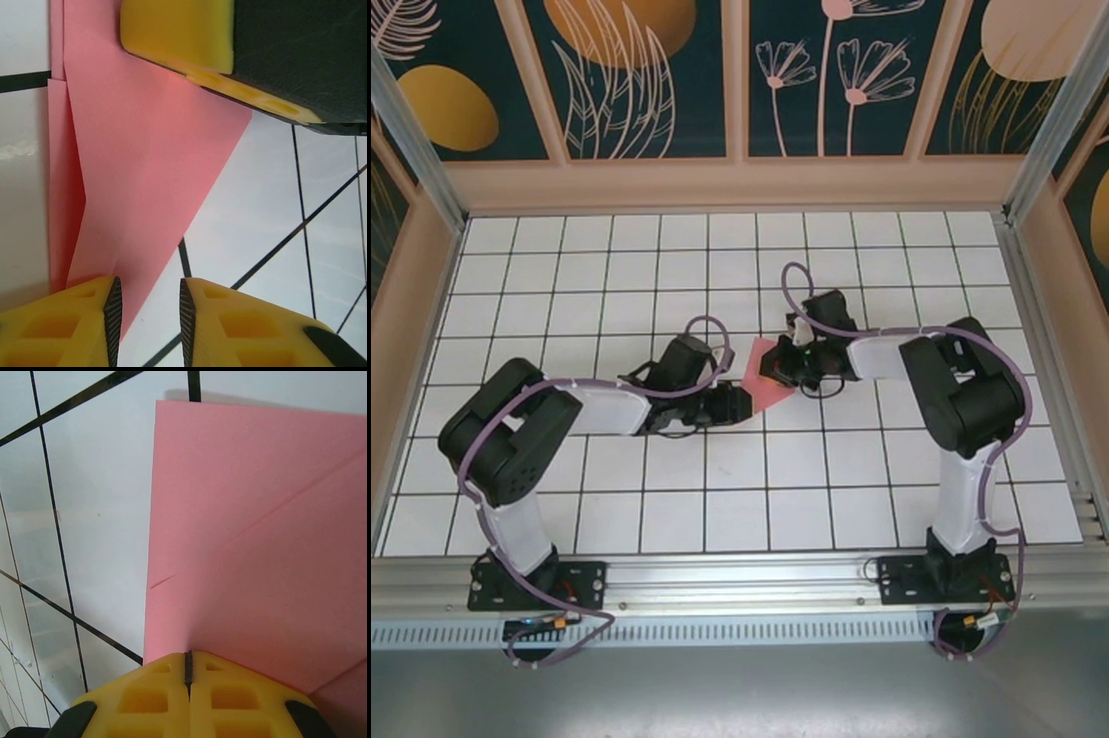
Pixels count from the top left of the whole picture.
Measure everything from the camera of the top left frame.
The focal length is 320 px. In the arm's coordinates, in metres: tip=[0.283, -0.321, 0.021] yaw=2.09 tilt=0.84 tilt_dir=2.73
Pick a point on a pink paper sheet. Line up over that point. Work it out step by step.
Pink paper sheet: at (147, 166)
Going straight down, the gripper lands at: (125, 281)
Gap right in the image: about 0.009 m
Gap up in the image: about 0.038 m
Image right, in the arm's axes = (cos(yaw), sin(yaw)) = (cos(2.09), sin(2.09)) = (-0.496, 0.868)
Image up, in the arm's axes = (-sin(yaw), cos(yaw)) = (-0.868, -0.496)
Move = gap right * image right + gap up * image up = 0.009 * (-0.496, 0.868) + 0.038 * (-0.868, -0.496) = (-0.037, -0.011) m
Target = tip + move = (0.283, -0.321) + (-0.037, -0.011) = (0.246, -0.332) m
Distance to move = sqrt((-0.037)^2 + (-0.011)^2) = 0.039 m
Already lined up (within 0.02 m)? 0.039 >= 0.02, so no
